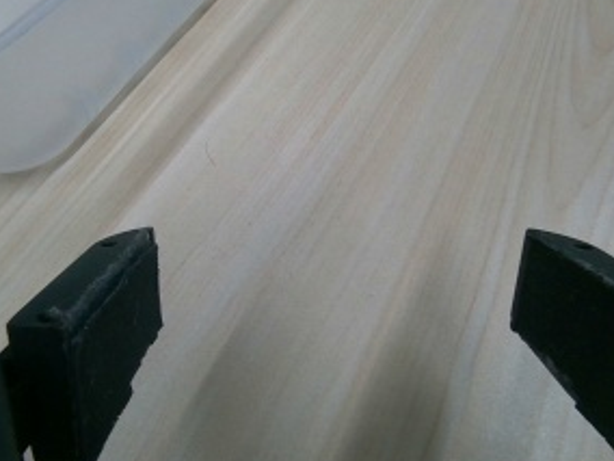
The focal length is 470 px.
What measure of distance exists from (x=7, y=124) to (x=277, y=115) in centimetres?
8.4

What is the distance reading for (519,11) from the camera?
0.655 feet

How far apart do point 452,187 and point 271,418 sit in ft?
0.300

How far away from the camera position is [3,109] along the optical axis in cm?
12.0

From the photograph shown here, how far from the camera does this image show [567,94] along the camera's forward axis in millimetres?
177

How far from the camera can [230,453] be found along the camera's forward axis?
0.115m

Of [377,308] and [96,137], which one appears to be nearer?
[377,308]

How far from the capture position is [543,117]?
0.171 meters

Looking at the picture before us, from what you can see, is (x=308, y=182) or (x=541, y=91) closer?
(x=308, y=182)

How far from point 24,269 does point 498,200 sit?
148 mm

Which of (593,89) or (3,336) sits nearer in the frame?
(3,336)

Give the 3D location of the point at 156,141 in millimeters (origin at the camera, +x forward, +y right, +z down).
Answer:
(160, -52, -31)

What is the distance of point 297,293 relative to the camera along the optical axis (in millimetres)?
135

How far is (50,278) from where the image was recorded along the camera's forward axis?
135 mm

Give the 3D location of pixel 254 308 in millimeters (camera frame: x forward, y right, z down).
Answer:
(133, -15, 22)

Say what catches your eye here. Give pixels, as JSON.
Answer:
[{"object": "clear tub", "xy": [1, 63]}]

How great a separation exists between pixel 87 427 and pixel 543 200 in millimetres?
144

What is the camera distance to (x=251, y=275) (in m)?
0.138
